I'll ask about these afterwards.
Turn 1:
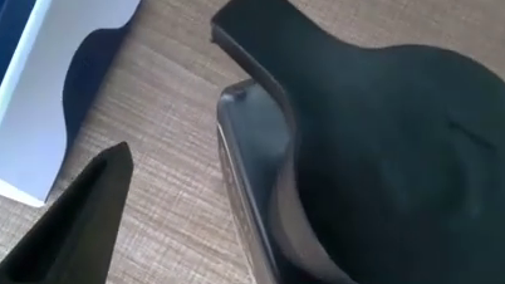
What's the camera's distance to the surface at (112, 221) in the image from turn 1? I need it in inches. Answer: Around 4.2 inches.
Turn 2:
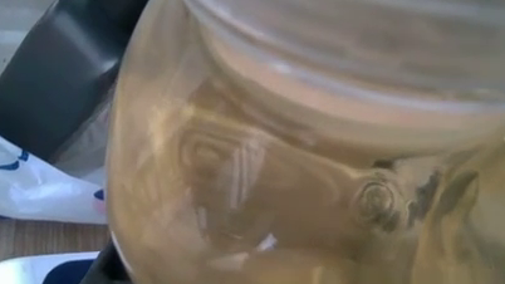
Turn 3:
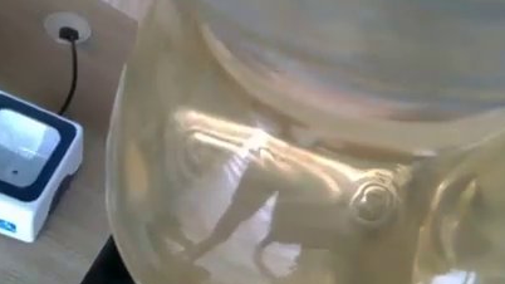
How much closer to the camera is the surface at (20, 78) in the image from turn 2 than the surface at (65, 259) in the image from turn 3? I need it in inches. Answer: 8.8 inches.
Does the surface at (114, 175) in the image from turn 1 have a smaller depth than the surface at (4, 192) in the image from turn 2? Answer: Yep.
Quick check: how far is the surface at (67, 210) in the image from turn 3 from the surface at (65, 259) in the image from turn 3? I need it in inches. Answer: Around 2.1 inches.
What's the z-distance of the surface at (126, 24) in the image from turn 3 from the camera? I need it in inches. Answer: Around 22.5 inches.
